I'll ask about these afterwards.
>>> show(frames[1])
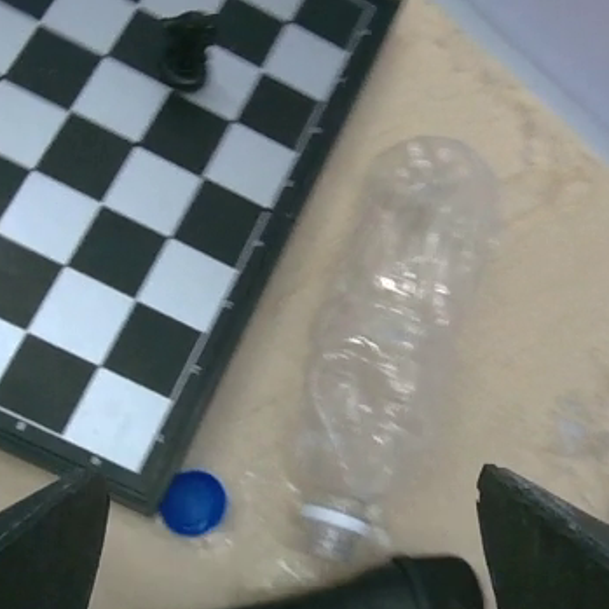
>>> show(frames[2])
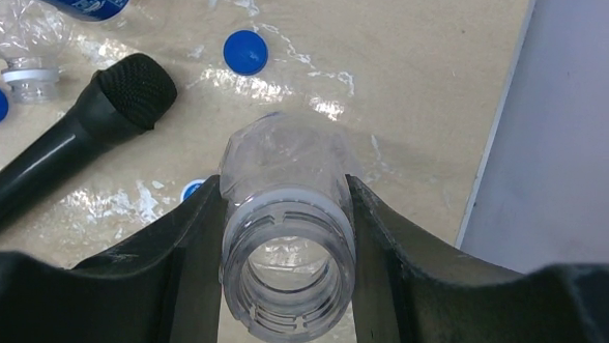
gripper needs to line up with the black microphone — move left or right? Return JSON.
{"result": "left"}

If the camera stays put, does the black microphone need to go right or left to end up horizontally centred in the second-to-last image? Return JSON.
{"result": "left"}

